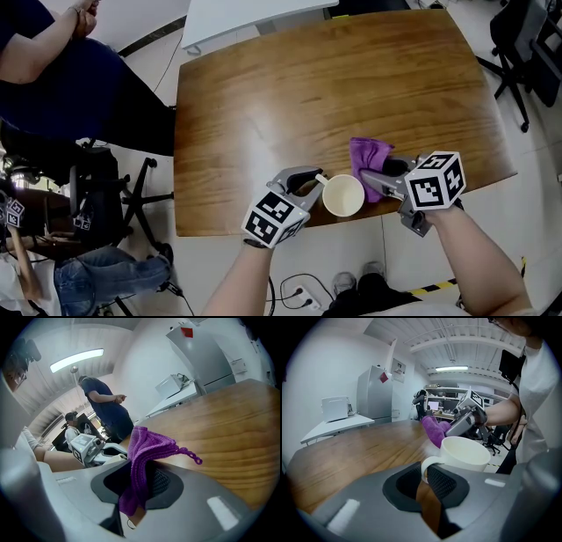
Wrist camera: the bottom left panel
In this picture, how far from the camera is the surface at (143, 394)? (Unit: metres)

2.004 m

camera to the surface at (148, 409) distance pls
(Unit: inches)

88.1 in

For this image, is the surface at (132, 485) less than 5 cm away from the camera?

No

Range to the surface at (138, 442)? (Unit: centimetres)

10.3 cm

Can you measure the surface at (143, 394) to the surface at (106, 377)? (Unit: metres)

1.853 m

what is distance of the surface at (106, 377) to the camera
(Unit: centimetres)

221.9 cm

